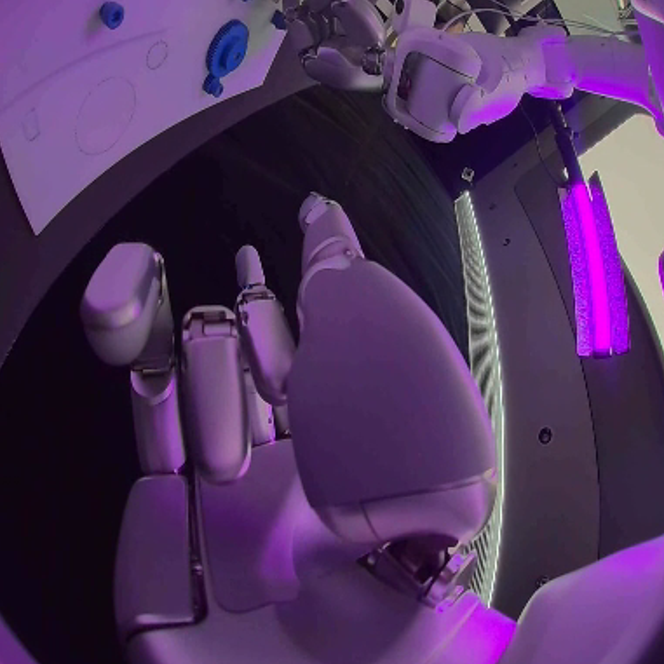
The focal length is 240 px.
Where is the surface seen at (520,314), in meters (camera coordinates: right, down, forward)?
(1.281, -0.060, 1.314)

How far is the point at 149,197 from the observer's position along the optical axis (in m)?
0.243

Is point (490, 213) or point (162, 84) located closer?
point (162, 84)

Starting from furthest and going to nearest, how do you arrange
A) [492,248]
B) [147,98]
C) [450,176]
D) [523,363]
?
[450,176] → [492,248] → [523,363] → [147,98]

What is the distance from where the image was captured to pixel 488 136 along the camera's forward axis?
1.976 metres

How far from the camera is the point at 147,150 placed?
0.191 m

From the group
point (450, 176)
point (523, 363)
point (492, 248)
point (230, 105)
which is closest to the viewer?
point (230, 105)

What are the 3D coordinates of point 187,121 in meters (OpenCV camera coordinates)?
(-0.199, -0.231, 0.230)

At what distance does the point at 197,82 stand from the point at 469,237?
8.031 ft

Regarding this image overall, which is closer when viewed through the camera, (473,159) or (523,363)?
(523,363)

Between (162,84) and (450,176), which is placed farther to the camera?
(450,176)

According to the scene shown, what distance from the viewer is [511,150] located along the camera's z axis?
1.996 m

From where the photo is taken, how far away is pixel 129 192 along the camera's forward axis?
8.09 inches

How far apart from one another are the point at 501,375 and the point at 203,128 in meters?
1.678

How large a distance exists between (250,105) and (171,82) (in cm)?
26.8

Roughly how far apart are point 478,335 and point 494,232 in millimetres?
962

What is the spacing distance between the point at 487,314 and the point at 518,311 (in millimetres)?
242

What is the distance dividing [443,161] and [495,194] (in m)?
0.653

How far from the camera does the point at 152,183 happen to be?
0.244m

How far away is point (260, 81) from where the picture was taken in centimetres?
30.1

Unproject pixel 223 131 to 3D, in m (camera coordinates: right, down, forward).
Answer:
(-0.206, -0.307, 0.352)

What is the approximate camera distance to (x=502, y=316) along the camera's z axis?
143.1 cm

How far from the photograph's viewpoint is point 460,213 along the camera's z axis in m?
2.213
